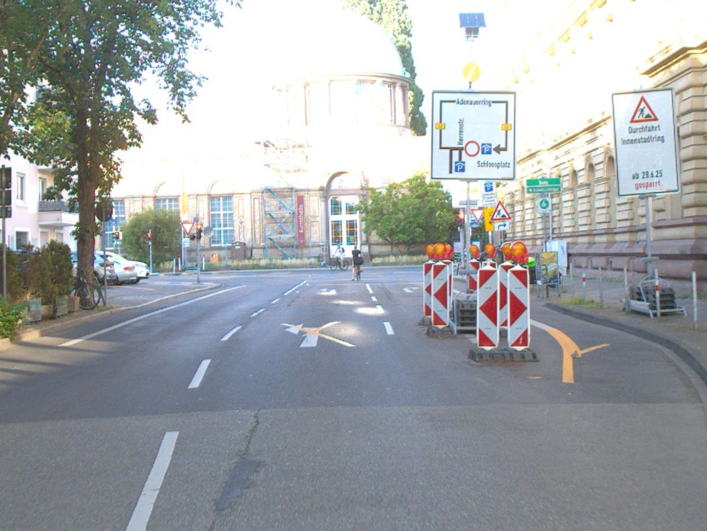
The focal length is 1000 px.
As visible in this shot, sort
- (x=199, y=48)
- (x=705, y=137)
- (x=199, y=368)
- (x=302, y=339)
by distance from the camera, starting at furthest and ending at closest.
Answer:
1. (x=199, y=48)
2. (x=705, y=137)
3. (x=302, y=339)
4. (x=199, y=368)

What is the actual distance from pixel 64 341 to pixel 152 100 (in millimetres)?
9839

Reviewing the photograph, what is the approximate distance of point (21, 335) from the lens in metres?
20.1

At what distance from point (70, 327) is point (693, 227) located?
586 inches

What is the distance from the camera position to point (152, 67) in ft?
88.9

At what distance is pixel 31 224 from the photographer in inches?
1931

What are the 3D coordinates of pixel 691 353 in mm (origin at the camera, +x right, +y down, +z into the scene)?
(4543, 1127, 13532)

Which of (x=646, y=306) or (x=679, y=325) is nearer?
(x=679, y=325)

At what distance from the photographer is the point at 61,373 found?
45.0 ft

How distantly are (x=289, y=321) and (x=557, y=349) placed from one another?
7.72 m

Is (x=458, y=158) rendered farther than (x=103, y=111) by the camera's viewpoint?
No

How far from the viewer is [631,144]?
65.6 feet

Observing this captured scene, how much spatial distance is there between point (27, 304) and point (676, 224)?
619 inches

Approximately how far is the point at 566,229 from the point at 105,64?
24.3 metres

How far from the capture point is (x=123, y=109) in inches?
1029

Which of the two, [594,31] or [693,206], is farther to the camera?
[594,31]

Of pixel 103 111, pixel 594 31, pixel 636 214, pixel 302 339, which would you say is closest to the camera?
pixel 302 339

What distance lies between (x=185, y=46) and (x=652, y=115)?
13.4 m

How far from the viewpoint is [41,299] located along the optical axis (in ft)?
76.2

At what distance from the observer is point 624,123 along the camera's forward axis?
65.5 feet

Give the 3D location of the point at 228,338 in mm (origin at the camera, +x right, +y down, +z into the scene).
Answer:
(-2180, 1217, 17479)

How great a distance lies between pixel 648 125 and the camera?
20.0 meters

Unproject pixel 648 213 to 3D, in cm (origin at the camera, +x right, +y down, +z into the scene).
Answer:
(909, -155, 3098)
